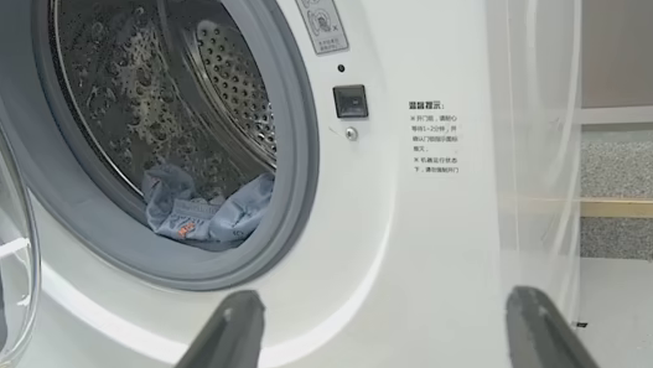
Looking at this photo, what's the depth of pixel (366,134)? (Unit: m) That's 0.420 meters.
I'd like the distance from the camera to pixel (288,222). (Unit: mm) Close to 485 millimeters.
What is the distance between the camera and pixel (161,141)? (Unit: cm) The camera is 68.4 centimeters from pixel (161,141).
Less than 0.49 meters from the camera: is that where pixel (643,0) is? No
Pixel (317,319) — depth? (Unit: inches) Roughly 20.1 inches from the viewpoint.
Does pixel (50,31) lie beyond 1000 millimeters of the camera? No
